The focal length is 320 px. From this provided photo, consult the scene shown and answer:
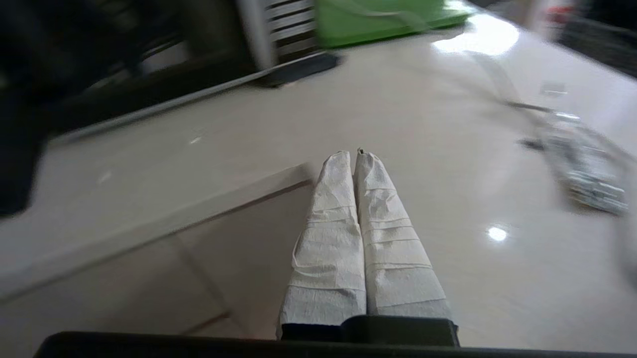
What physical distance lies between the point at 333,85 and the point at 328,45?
152 millimetres

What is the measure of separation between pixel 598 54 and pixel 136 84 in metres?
1.307

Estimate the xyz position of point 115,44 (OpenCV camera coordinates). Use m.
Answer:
(-0.304, -0.206, 0.474)

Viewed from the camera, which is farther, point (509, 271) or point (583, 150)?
point (583, 150)

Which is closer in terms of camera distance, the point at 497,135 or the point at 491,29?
the point at 497,135

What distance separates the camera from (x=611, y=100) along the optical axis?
0.522 m

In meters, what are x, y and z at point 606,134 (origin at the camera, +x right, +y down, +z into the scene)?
(0.434, -0.070, 0.475)

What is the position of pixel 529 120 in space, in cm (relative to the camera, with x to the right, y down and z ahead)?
(33.8, -9.9, 50.9)

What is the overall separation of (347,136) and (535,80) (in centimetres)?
37.4

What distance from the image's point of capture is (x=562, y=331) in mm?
309

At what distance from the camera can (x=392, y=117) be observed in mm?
536

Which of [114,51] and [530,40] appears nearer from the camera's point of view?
[114,51]

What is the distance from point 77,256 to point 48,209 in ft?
0.389

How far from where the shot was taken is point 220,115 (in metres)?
0.582

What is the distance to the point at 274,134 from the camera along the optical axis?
1.741 ft

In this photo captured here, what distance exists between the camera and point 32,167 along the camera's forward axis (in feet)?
1.754

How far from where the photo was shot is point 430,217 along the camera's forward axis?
0.402m

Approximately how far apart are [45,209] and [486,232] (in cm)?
61.1

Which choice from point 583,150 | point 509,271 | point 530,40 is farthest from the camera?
point 530,40

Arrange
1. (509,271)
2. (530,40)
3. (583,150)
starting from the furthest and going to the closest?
(530,40) > (583,150) > (509,271)

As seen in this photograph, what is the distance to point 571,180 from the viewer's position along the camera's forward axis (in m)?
0.424

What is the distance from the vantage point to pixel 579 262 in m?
0.352

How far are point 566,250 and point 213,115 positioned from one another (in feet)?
1.846
